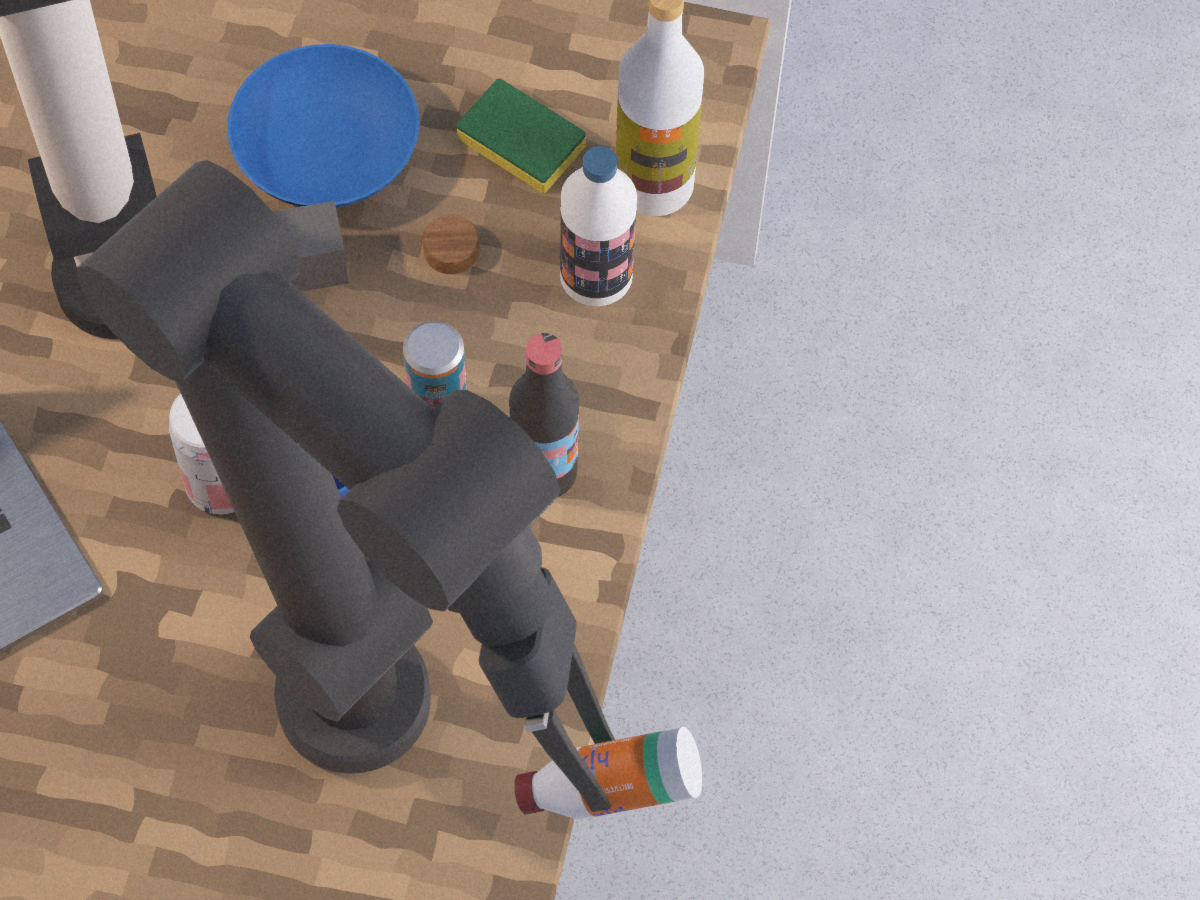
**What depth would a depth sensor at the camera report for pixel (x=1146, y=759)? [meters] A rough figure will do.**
3.0 m.

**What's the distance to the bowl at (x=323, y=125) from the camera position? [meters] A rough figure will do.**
2.6 m.

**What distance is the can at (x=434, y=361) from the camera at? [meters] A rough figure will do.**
2.4 m.

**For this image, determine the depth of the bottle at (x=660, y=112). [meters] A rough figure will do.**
2.4 m.

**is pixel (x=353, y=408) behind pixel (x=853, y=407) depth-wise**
No.

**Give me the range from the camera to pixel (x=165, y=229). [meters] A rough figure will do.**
1.8 m.

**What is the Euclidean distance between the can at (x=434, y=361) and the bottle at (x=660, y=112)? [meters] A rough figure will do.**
0.3 m.

